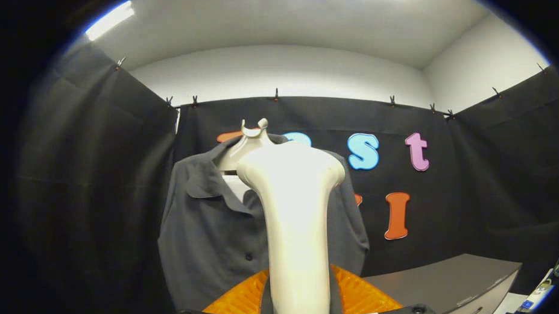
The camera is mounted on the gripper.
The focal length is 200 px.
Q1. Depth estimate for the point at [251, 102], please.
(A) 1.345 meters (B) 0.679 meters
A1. A

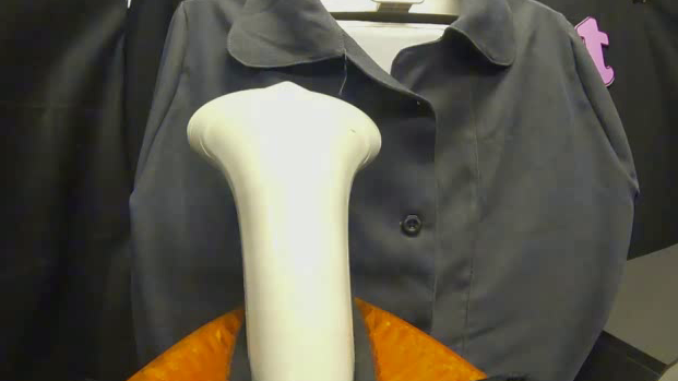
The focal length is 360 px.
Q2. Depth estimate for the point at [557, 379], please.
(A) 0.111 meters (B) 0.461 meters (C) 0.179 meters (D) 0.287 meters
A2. D

